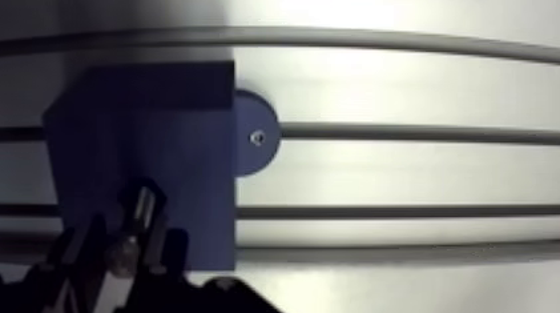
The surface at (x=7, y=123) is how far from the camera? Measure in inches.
Looks like 9.9 inches.
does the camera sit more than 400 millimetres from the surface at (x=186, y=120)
No
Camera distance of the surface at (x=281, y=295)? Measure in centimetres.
It's 30.1 centimetres away.
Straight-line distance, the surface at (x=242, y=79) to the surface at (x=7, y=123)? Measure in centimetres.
I get 13.2 centimetres.
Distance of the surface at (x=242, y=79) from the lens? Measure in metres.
It's roughly 0.254 metres from the lens.
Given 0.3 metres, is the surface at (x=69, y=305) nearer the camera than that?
Yes
